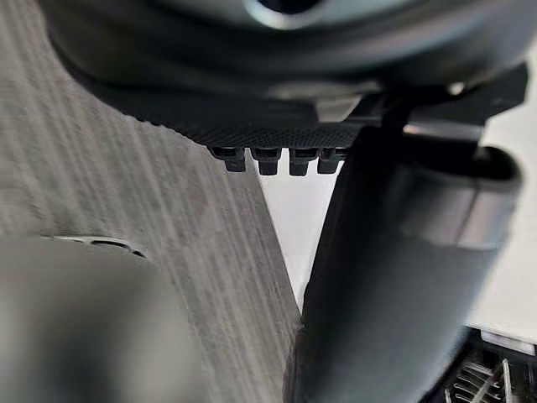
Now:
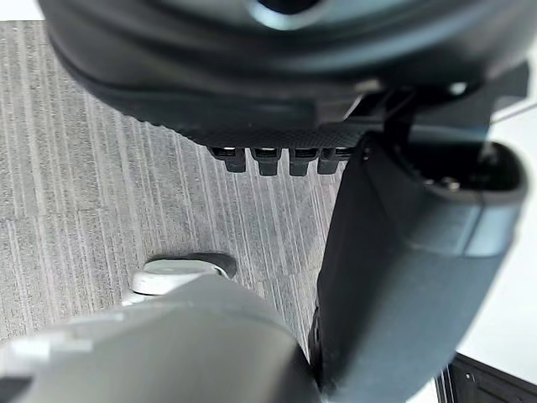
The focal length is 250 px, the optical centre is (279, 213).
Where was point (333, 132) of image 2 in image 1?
on the gripper
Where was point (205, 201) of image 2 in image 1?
[57, 177]
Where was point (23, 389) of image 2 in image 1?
out of view
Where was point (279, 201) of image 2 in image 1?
[158, 169]
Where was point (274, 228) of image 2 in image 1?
[157, 200]
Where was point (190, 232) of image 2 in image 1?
[43, 217]
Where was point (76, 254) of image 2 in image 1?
out of view
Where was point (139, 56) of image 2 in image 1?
on the gripper
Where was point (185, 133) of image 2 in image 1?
on the gripper
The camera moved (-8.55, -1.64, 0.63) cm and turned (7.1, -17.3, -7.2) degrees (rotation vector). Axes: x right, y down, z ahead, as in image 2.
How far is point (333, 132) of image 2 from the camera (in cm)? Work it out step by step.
Same point in image 1: it moves with the camera, so can't triangulate
Depth by eye ≈ 6.3 cm
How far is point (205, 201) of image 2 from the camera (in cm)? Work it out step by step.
Same point in image 1: (57, 177)
Lens distortion: small
Without the rotation = (57, 177) rotated by (-7.1, 17.3, 7.2) degrees = (171, 194)
Parallax in x = 171 − 205 = -34 px
Pixels from centre = 171 − 279 = -108 px
Depth = (focal length × move right − pixels from centre × move ahead) / parallax = (250 × (-8.55) − (-108) × 0.63) / (-34) = (-2137.5 − (-68.04)) / (-34) = -2069.46 / (-34) = 60.9 cm
